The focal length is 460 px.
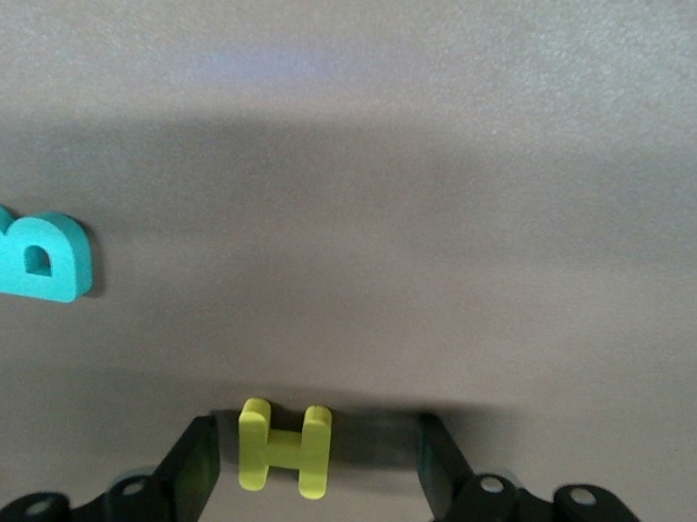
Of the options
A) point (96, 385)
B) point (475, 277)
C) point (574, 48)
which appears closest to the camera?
point (574, 48)

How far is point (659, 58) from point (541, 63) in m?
0.027

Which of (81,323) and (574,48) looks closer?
(574,48)

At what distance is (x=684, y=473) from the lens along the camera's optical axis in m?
0.144

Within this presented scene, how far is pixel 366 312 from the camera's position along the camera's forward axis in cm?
13.7

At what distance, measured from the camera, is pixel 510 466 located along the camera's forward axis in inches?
5.87

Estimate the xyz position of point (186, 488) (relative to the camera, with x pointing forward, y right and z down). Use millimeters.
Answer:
(123, -44, 62)

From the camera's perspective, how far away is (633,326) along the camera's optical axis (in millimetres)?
130

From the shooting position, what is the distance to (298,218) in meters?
0.129

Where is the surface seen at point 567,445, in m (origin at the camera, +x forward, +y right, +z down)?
(0.145, 0.070, 0.059)

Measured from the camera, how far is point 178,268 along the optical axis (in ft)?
0.450

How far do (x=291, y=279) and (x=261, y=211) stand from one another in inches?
0.86

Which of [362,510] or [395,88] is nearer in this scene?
[395,88]

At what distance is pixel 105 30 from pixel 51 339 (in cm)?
9.8

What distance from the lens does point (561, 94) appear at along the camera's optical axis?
0.113 metres

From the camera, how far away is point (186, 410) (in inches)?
6.05

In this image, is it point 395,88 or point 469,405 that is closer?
point 395,88

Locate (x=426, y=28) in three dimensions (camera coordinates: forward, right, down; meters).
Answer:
(0.111, 0.019, -0.057)

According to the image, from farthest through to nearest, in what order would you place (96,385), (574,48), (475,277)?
(96,385), (475,277), (574,48)

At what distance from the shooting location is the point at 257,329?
0.464 ft

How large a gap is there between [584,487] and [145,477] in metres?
0.105

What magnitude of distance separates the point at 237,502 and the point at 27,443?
0.079m

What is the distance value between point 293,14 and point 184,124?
1.59 inches
